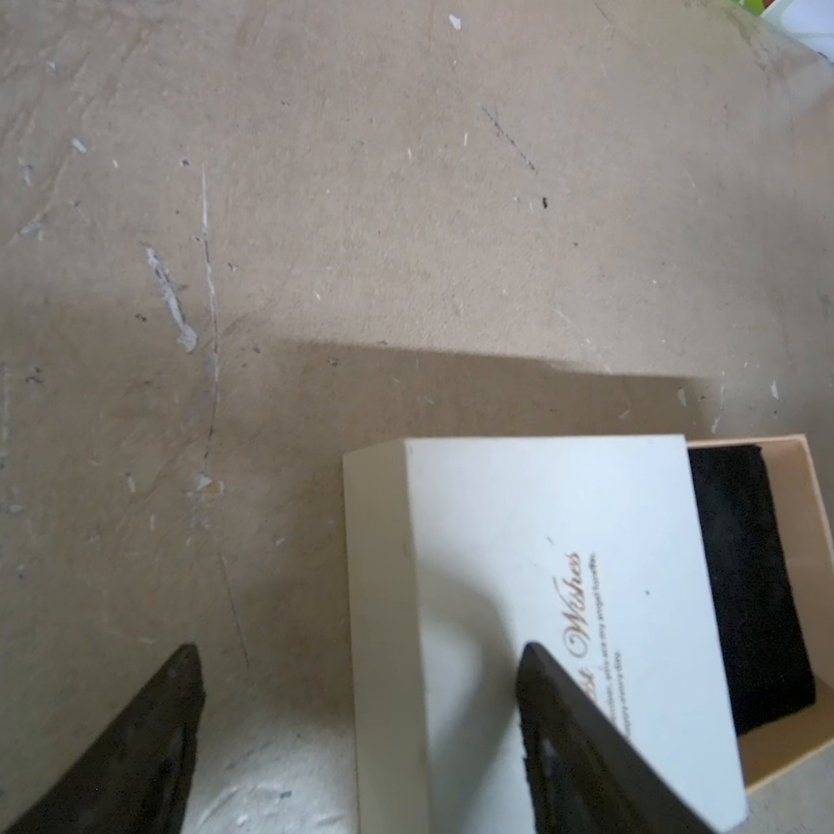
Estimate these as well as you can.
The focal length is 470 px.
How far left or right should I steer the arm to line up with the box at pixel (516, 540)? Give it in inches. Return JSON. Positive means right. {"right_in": 1.3}
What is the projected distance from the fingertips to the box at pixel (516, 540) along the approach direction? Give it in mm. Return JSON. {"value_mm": 17}
